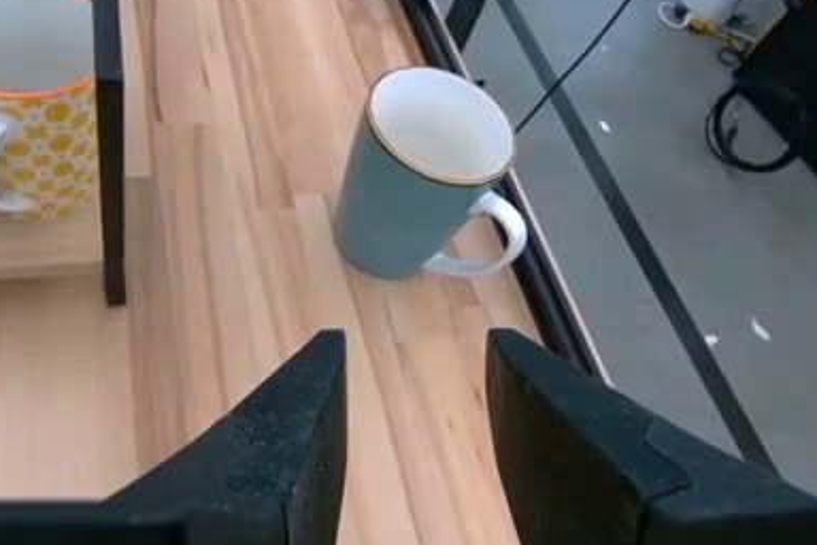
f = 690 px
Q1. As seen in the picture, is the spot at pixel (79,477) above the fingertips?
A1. No.

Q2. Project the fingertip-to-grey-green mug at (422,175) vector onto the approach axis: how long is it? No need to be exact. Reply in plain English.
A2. Around 0.28m to go.

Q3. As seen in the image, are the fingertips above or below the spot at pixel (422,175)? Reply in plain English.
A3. In the image, the fingertips are below the spot at pixel (422,175).

